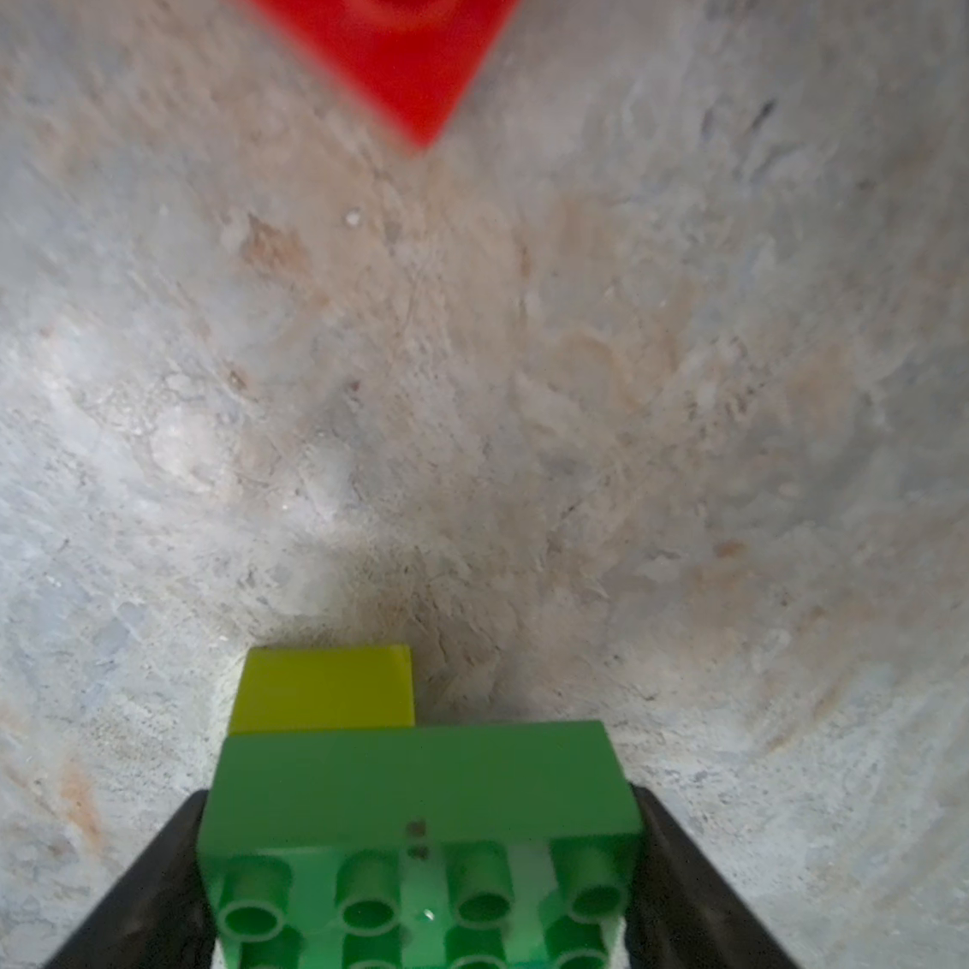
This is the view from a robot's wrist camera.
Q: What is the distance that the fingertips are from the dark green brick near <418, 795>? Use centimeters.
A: 1.8 cm
